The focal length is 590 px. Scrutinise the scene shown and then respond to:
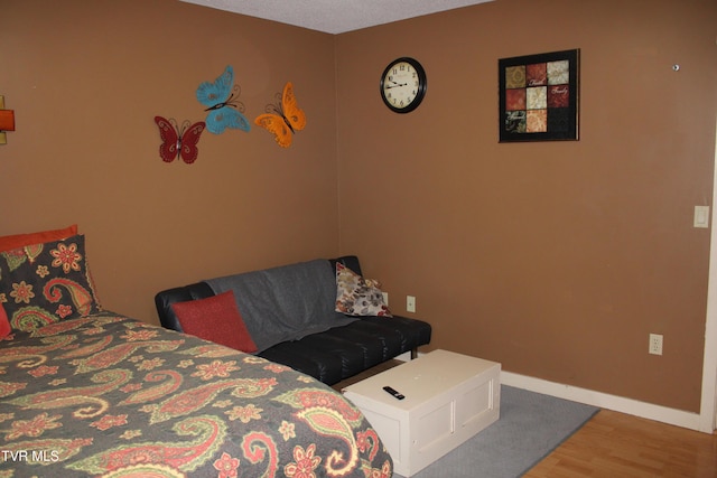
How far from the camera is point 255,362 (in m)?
2.22

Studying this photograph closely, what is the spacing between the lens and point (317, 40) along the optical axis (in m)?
4.52

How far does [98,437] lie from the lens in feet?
5.41

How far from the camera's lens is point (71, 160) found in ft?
10.5

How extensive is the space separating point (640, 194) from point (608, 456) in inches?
56.5

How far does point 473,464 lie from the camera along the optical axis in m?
2.94

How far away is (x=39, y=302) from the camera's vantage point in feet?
8.87

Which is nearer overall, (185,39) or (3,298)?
(3,298)

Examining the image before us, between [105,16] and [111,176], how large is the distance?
885mm

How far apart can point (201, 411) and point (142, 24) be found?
2.55 meters

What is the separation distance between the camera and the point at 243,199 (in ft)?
13.4

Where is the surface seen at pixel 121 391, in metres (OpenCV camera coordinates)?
(-0.79, 0.51, 1.99)

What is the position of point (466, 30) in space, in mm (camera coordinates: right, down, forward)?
(717, -1381, 3934)

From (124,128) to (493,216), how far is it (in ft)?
7.72

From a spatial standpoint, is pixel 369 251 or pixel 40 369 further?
pixel 369 251

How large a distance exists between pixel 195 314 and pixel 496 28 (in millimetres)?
2562

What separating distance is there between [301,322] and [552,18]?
97.5 inches

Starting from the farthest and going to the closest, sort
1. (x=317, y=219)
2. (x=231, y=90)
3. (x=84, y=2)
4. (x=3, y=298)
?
(x=317, y=219), (x=231, y=90), (x=84, y=2), (x=3, y=298)

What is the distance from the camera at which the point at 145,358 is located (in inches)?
90.5

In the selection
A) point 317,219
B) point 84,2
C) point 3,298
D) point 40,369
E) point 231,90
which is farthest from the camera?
point 317,219

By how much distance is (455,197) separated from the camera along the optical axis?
411 cm

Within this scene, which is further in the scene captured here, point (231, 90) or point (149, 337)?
point (231, 90)

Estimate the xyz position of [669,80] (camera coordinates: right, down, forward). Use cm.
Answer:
(168, -86, 320)
